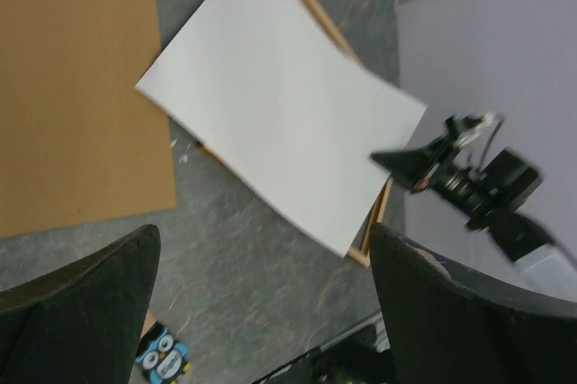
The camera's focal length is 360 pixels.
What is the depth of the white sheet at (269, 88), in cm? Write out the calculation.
Actual span: about 38.4 cm
Endpoints: (190, 19), (382, 186)
Span in the image = sqrt((382 - 190)^2 + (186 - 19)^2) = 254 px
Depth = focal length * actual span / span in the image = 360 * 38.4 / 254 = 54.4 cm
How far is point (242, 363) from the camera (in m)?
0.516
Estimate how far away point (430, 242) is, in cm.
85.0
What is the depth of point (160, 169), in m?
0.428
